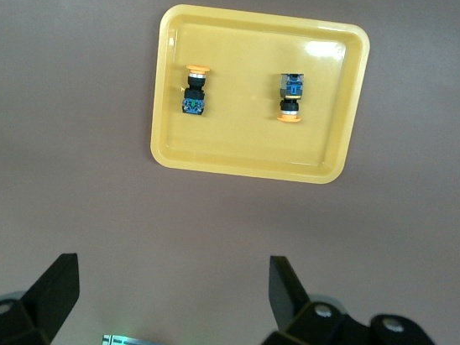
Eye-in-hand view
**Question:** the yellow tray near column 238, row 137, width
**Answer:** 328 mm.

